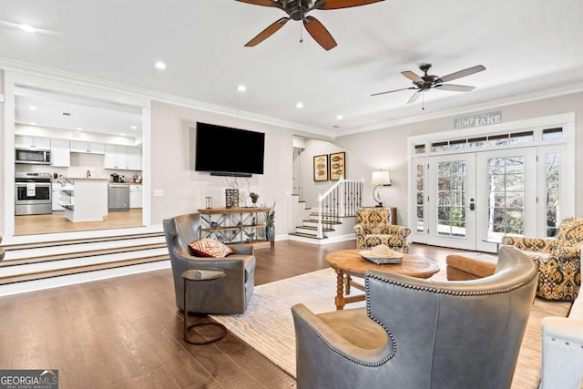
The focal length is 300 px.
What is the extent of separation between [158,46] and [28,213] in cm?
773

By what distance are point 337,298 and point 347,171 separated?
586 cm

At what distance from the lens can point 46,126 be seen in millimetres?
8656

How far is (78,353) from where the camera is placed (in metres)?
2.23

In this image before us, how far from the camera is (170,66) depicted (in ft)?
14.0

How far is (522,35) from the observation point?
3.37 metres

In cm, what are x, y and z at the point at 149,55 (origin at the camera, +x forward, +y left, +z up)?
(389, 186, 183)

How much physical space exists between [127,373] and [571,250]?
4298 millimetres

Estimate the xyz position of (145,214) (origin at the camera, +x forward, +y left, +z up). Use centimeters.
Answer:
(540, 267, -37)

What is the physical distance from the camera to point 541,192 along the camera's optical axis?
5.29 m

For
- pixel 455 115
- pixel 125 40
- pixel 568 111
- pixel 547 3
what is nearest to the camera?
pixel 547 3

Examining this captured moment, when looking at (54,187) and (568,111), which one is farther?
(54,187)

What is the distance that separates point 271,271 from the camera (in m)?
4.49

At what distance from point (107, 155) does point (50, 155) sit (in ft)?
5.00

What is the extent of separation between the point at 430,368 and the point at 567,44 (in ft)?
15.0

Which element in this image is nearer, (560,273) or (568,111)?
(560,273)

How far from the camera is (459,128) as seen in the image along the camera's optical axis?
6215 mm

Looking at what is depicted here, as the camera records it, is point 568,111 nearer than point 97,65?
No

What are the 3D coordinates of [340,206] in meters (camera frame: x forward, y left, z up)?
(7.87, -1.30, -0.31)

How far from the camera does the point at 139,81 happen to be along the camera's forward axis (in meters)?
4.84

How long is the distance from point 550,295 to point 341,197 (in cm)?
495

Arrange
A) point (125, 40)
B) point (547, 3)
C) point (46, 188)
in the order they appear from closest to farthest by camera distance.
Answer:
point (547, 3) → point (125, 40) → point (46, 188)

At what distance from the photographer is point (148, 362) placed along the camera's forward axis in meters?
2.13
